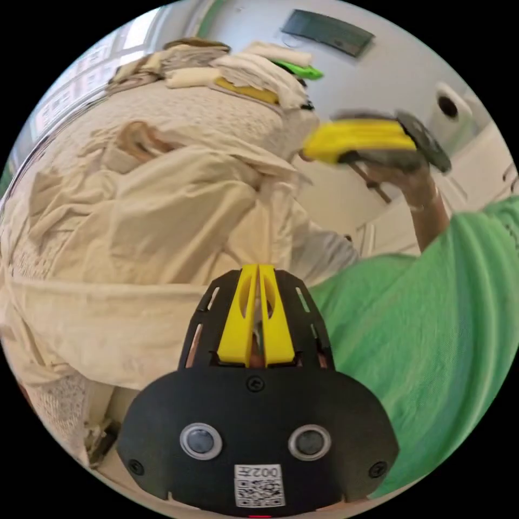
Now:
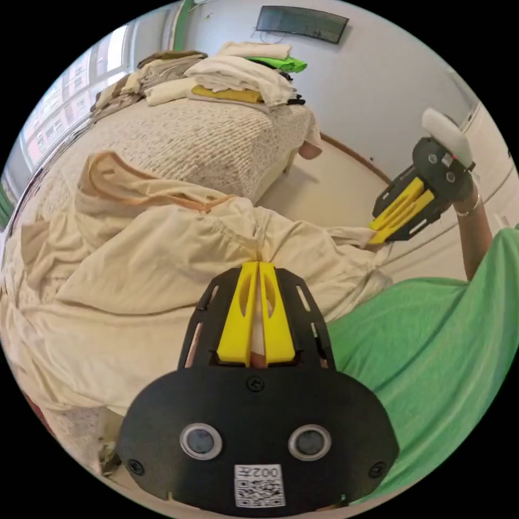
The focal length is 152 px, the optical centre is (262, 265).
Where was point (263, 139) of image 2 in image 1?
[273, 137]
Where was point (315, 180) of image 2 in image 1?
[310, 182]
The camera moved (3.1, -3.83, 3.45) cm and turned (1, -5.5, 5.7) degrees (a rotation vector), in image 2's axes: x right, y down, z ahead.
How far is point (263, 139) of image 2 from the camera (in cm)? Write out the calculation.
Match in image 1: (273, 137)
Lens distortion: too large to triangulate
Depth by eye: about 37.4 cm
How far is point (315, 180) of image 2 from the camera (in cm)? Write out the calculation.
Match in image 1: (310, 182)
Lens distortion: too large to triangulate
Depth by eye: about 111.5 cm
